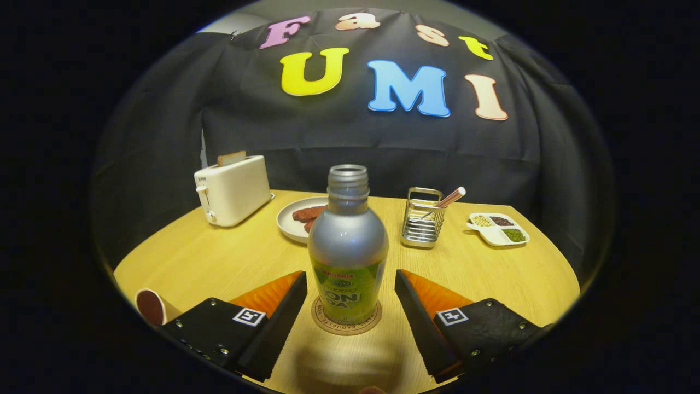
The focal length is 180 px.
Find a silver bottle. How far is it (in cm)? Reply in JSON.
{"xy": [348, 245], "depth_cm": 10.6}
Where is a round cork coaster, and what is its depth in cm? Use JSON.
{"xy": [347, 329], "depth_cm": 15.5}
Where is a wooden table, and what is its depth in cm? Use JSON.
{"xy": [219, 257], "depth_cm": 27.5}
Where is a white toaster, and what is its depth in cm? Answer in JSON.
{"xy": [233, 189], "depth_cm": 37.3}
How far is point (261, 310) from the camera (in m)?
0.076
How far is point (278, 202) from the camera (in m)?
0.516
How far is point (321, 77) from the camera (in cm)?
53.8
